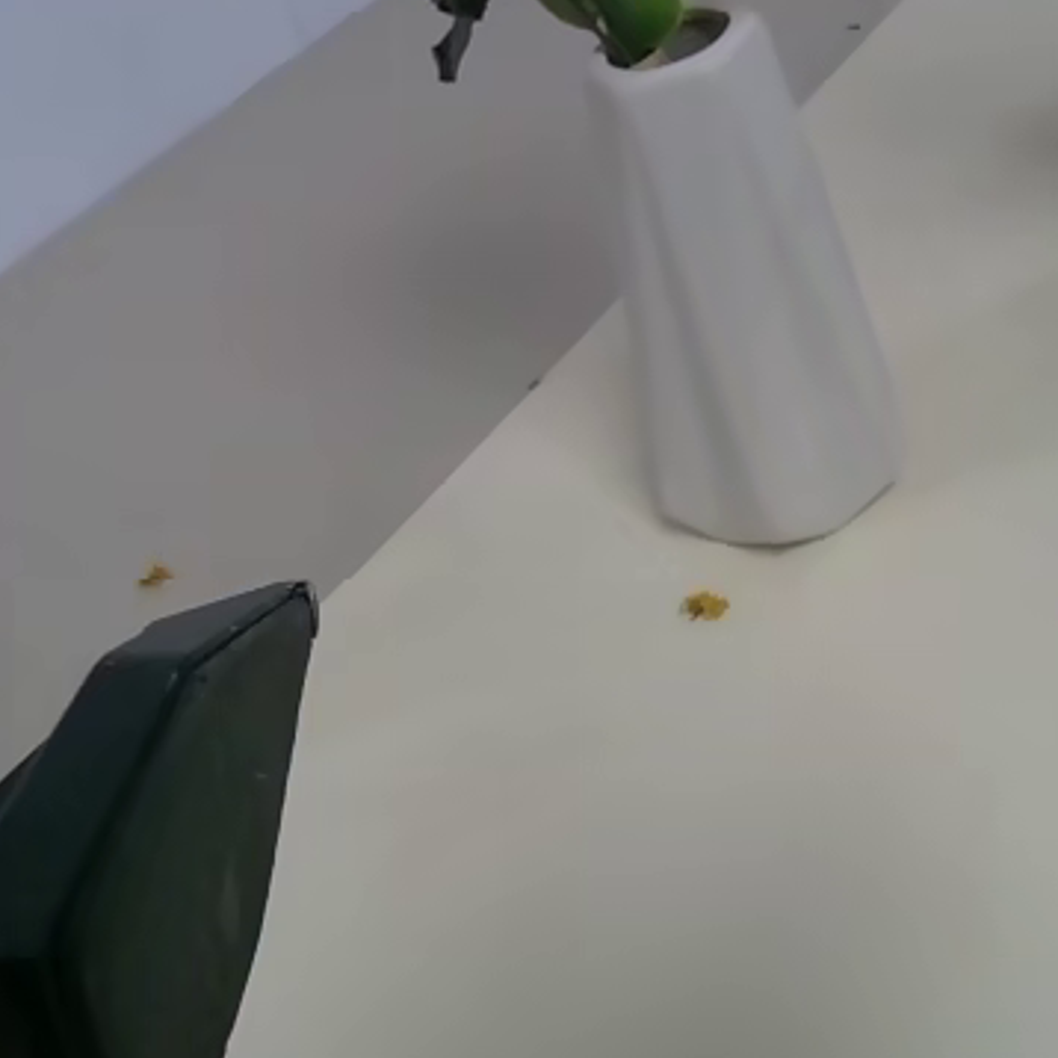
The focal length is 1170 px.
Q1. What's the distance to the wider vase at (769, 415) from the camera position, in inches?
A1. 12.5

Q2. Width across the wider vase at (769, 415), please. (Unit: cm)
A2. 6.0

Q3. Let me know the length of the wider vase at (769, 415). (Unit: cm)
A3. 14.6

